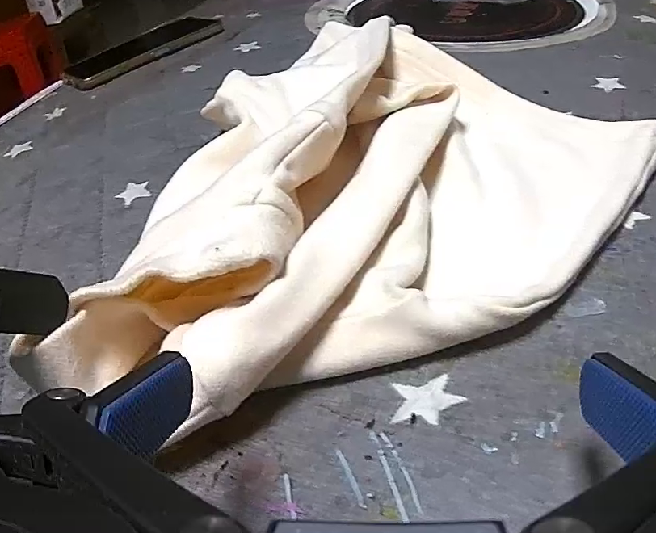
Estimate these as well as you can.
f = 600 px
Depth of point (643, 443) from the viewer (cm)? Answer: Approximately 9.9 cm
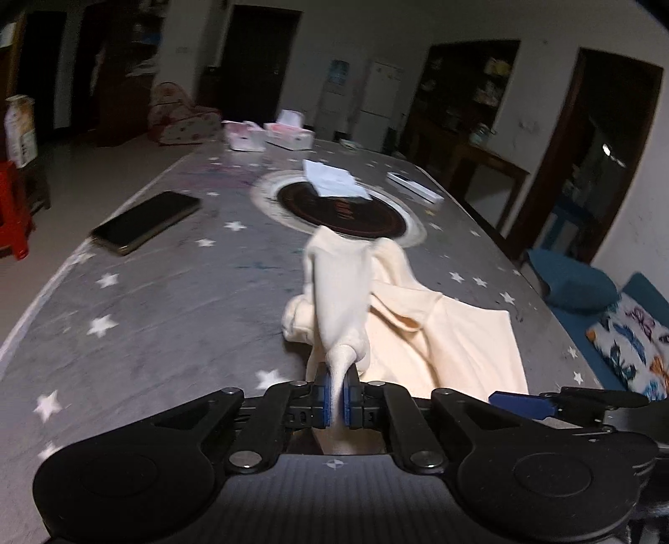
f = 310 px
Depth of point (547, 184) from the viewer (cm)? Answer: Approximately 198.2 cm
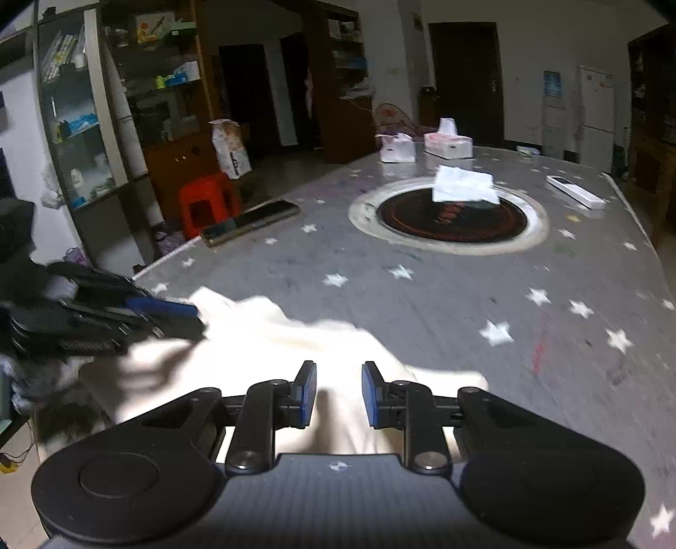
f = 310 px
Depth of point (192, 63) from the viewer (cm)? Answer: Approximately 173.2 cm
